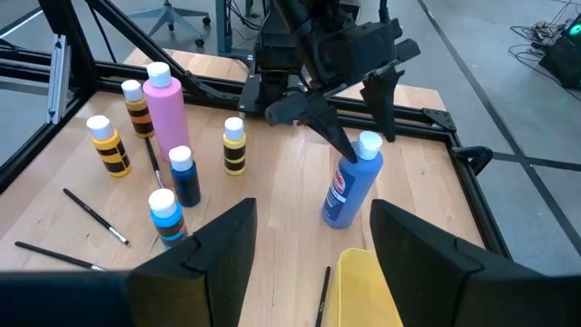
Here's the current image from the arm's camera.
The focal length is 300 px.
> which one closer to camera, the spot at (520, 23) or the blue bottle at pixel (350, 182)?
the blue bottle at pixel (350, 182)
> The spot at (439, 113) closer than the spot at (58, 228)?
no
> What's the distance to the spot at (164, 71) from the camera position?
about 38.0 centimeters
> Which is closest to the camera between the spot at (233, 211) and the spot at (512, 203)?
the spot at (233, 211)
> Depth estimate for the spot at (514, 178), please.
about 177.1 centimeters
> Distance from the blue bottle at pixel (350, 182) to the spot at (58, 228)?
about 38.9 centimeters
